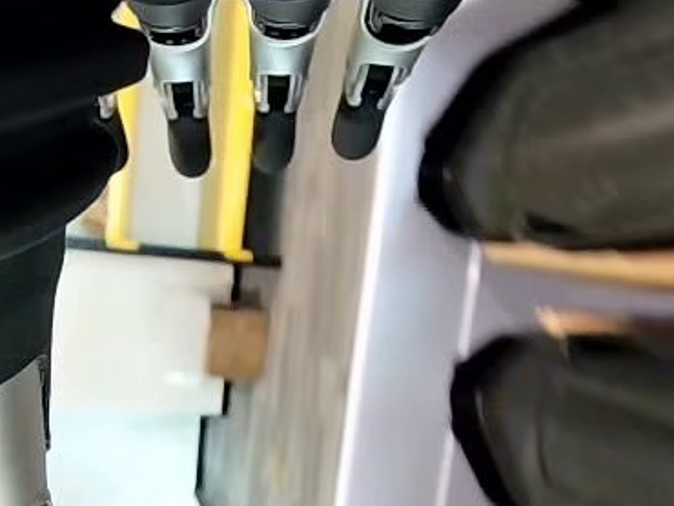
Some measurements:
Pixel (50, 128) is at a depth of 5.9 cm.
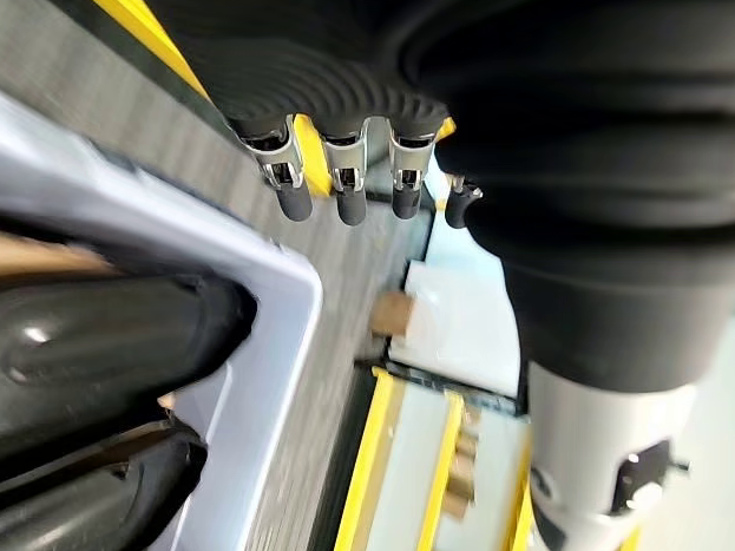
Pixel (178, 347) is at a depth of 41.3 cm.
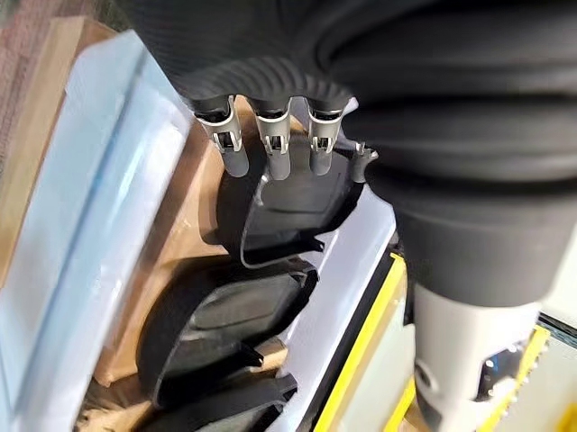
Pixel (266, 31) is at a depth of 6.4 cm.
